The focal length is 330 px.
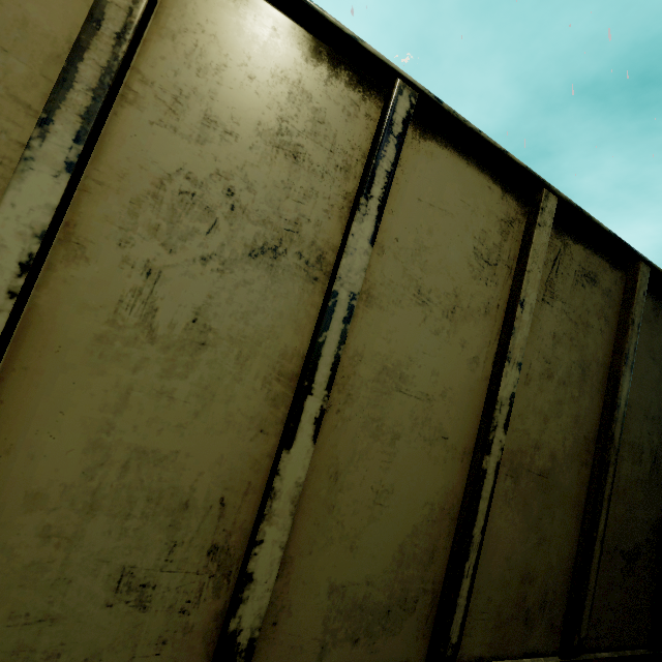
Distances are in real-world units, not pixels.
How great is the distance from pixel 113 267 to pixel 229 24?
114 centimetres

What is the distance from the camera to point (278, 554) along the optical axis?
1382mm

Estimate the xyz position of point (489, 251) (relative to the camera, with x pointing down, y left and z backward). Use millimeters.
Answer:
(-475, -953, -1987)

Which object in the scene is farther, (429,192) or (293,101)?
(429,192)

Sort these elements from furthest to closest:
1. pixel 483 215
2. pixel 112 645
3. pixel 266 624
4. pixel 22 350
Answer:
pixel 483 215, pixel 266 624, pixel 112 645, pixel 22 350

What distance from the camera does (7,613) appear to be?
1.10 m

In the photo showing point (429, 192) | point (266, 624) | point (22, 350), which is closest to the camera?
point (22, 350)

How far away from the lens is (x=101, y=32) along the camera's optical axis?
115 centimetres

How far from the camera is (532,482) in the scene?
211 cm

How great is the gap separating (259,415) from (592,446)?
2.41 metres

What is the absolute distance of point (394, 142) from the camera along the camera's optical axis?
5.35ft

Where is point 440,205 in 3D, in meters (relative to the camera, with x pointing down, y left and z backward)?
(-0.70, -0.61, -1.84)

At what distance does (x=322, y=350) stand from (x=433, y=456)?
36.0 inches

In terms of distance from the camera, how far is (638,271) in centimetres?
249

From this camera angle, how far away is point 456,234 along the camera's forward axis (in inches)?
74.3

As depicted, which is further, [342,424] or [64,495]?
[342,424]

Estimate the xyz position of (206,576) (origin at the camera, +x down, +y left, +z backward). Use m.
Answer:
(1.00, 0.51, -1.34)

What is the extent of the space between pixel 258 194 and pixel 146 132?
460 mm

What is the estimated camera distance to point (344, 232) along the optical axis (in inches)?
62.7

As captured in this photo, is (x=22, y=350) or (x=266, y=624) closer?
(x=22, y=350)

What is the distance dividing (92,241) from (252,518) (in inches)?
49.9

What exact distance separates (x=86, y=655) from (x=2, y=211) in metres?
1.55

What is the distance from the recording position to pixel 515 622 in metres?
2.04
